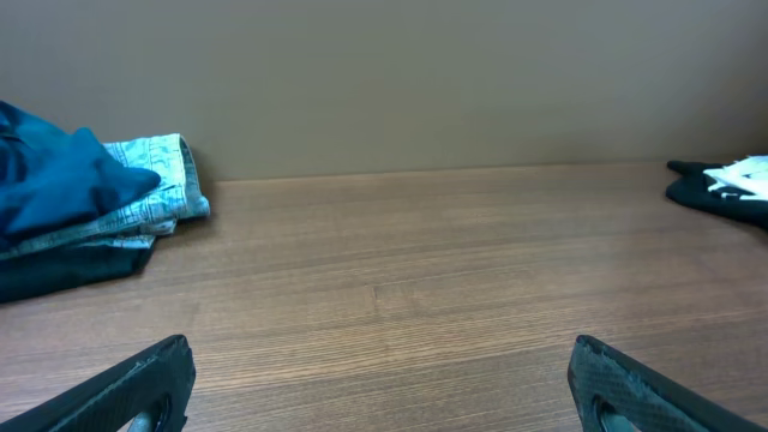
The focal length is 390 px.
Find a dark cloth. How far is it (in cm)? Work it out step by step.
Position in the image: (46, 271)
Endpoints: (70, 247), (79, 286)
Apparent size = sqrt((79 - 70)^2 + (286 - 247)^2) = 40 px
Physical size: about 4.0 cm
Distance from the camera = focal length * physical size / apparent size = 390 * 4.0 / 40 = 39.0 cm
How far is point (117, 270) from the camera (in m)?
0.38
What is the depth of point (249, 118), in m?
0.55
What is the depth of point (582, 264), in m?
0.43
